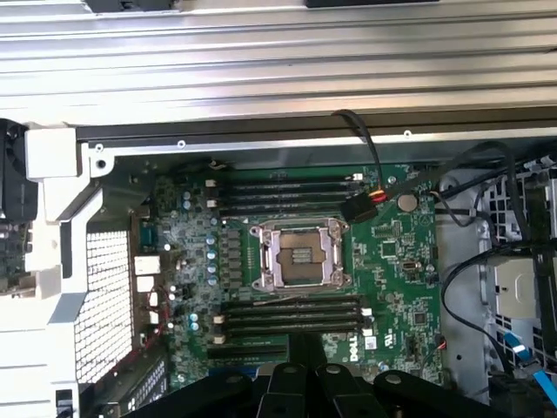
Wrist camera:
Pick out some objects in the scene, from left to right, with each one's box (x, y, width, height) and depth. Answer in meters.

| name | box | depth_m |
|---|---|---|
| green computer motherboard | [155, 166, 286, 224] | 0.354 |
| black RAM slot | [207, 345, 79, 15] | 0.353 |
| black RAM slot | [219, 184, 144, 15] | 0.358 |
| black RAM slot | [220, 205, 119, 13] | 0.358 |
| black RAM slot | [221, 294, 140, 18] | 0.357 |
| black RAM slot | [223, 176, 140, 13] | 0.358 |
| black RAM slot | [225, 312, 135, 17] | 0.354 |
| black RAM slot | [225, 303, 134, 15] | 0.357 |
| black RAM slot | [226, 321, 135, 17] | 0.355 |
| black cable | [332, 109, 53, 81] | 0.205 |
| black plastic part | [340, 192, 38, 31] | 0.223 |

